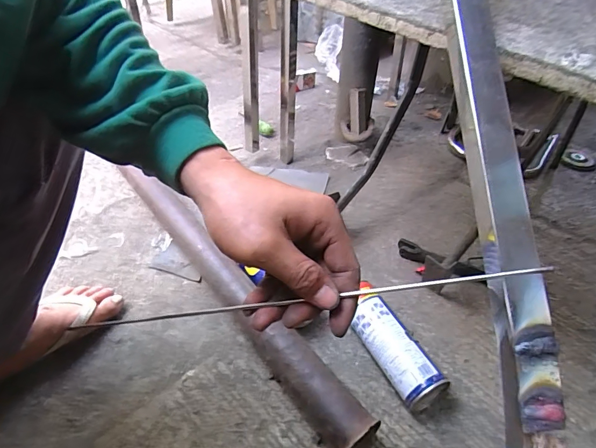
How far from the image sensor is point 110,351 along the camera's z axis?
604 millimetres

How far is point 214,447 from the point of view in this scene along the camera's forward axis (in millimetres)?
502

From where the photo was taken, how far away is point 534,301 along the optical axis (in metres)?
0.24

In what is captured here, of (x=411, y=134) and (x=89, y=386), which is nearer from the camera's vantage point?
(x=89, y=386)

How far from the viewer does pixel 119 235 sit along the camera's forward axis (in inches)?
30.88

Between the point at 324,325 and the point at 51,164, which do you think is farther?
the point at 324,325

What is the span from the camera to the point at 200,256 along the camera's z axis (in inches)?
26.54

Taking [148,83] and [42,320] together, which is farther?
[42,320]

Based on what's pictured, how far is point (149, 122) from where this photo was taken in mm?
267

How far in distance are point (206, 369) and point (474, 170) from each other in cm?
47.5

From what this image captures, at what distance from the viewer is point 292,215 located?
0.24 meters

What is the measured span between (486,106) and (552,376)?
0.579 ft

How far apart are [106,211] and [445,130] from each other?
2.801 ft

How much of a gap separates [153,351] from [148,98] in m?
0.46

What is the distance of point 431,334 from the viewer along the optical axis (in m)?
0.62

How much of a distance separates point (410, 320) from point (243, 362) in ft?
0.91

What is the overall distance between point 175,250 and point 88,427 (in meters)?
0.32

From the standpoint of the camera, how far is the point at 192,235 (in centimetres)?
70.7

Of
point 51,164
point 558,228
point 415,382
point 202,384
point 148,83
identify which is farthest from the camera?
point 558,228

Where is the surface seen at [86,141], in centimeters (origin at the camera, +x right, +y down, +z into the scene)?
(-15.8, -6.2, 29.1)

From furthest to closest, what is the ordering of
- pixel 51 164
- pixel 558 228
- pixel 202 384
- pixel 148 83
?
pixel 558 228 > pixel 202 384 > pixel 51 164 > pixel 148 83

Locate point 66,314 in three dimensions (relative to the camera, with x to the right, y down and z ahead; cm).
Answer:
(-35.1, 13.7, 59.1)

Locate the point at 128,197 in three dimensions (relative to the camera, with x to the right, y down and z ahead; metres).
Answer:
(-0.378, -0.059, 0.870)
